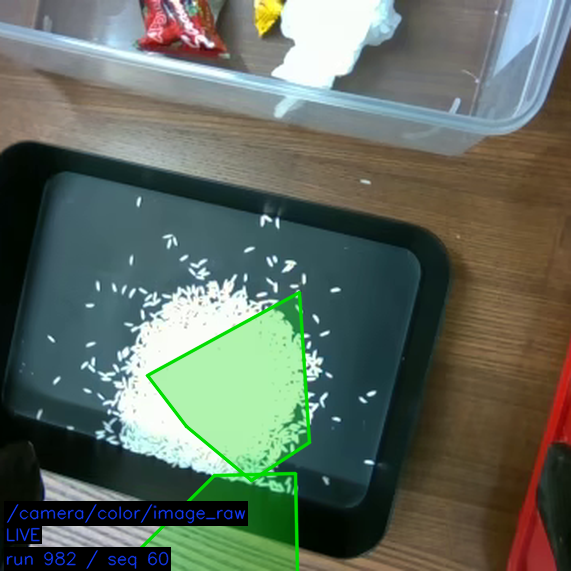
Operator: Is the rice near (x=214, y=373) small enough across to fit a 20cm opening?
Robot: Yes
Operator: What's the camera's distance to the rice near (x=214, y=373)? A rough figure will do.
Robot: 32cm
